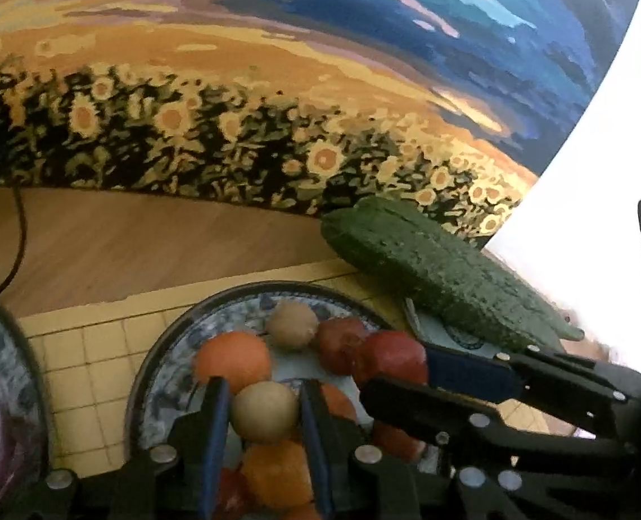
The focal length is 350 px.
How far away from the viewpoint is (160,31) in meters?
0.151

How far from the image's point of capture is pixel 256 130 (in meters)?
0.217

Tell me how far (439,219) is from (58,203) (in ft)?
1.060

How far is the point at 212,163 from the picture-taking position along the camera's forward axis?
0.751ft

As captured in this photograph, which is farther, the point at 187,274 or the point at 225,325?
the point at 187,274

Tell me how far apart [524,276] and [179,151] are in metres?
0.406

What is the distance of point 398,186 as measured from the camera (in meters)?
0.277

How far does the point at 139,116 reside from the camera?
187mm

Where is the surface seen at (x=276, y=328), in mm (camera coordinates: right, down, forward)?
(-22, 35, 174)

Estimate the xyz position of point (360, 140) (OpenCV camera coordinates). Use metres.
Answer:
(0.031, -0.086, 0.238)

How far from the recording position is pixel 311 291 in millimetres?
203

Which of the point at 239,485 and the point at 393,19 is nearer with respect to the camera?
the point at 239,485

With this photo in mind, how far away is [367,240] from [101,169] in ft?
0.627

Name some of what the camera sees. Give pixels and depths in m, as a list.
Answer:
- desk (140, 242): 0.204 m
- sunflower painting (275, 85): 0.196 m
- small tan round fruit (265, 411): 0.102 m
- yellow gridded mat (90, 366): 0.138 m

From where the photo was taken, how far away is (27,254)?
16.1 cm

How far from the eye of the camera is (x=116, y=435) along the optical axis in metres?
0.123

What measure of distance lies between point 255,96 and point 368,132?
3.25 inches

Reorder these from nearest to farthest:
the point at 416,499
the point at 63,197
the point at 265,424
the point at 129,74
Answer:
the point at 416,499, the point at 265,424, the point at 129,74, the point at 63,197
